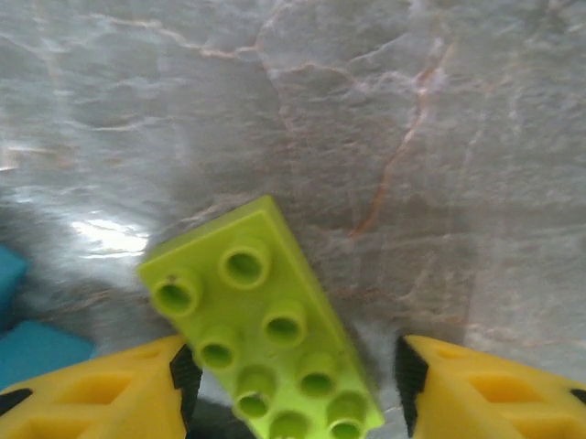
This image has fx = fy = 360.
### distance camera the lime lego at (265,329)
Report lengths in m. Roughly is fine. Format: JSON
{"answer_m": 0.07}

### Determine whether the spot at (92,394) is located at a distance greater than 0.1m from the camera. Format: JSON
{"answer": false}

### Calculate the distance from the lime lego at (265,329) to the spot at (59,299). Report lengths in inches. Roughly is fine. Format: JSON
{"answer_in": 2}

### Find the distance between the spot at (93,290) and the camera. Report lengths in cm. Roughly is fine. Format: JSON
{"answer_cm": 9}

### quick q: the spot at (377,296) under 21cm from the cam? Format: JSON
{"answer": true}

